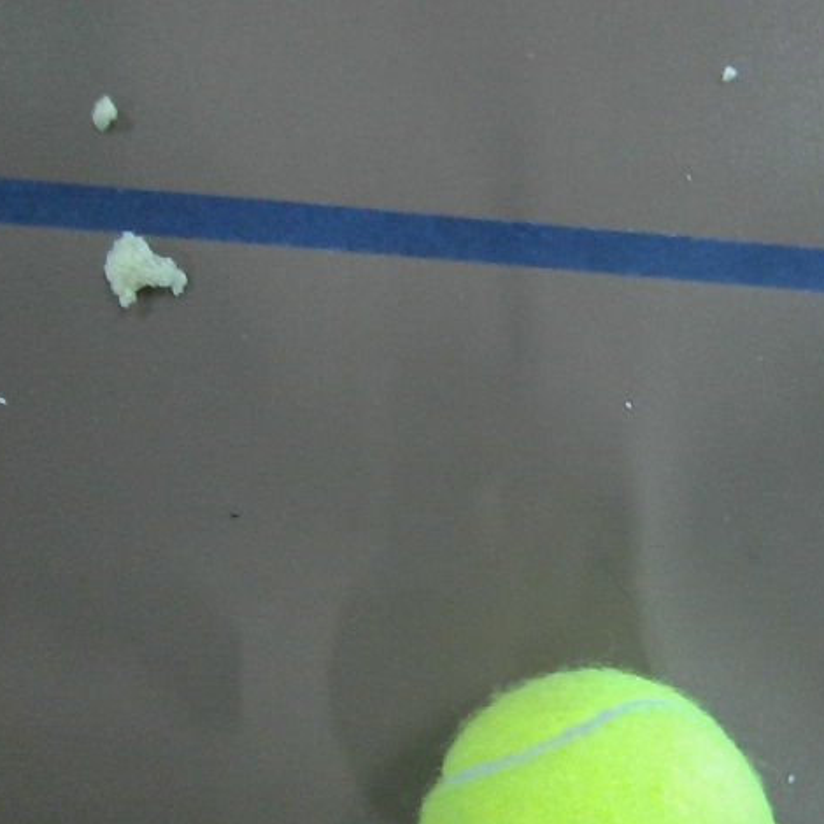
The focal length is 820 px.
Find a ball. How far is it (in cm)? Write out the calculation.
Pixel: (593, 752)
Edge pixels: (447, 753), (740, 753)
Apparent size = 740 − 447 = 293 px
Physical size ≈ 5.4 cm
Depth = focal length × physical size ÷ apparent size = 820 × 5.4 ÷ 293 = 15.1 cm
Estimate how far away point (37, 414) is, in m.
0.175
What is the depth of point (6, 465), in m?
0.175
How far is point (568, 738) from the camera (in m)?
0.141
